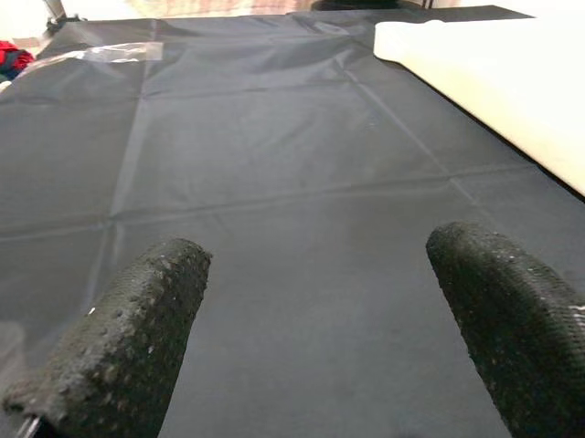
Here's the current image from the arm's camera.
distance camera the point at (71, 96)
Roughly 39.4 centimetres
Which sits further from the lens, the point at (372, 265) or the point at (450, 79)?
The point at (450, 79)
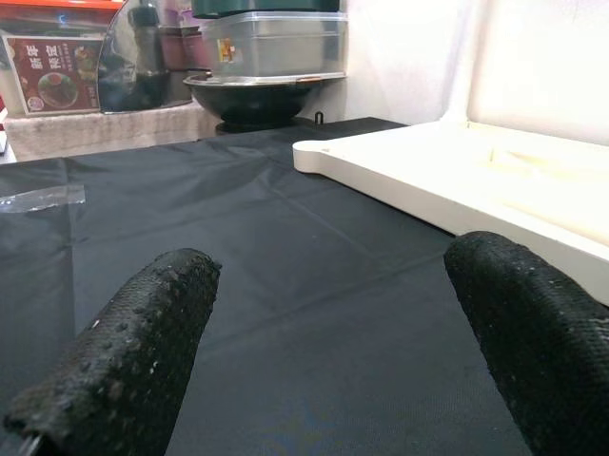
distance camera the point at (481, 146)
Roughly 60.8 centimetres
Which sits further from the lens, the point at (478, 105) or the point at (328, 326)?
The point at (478, 105)
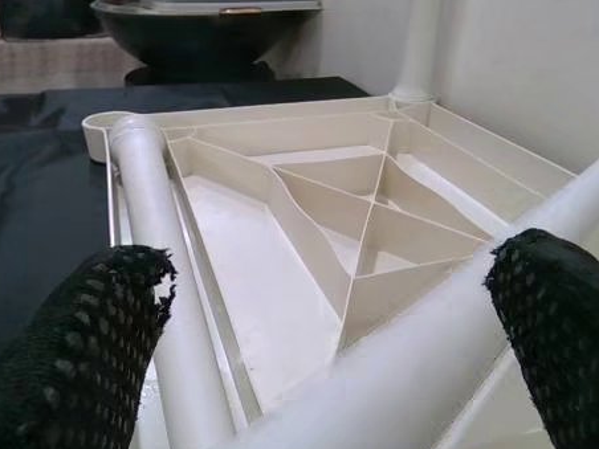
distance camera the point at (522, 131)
Roughly 50.8 centimetres
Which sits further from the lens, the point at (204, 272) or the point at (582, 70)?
The point at (582, 70)
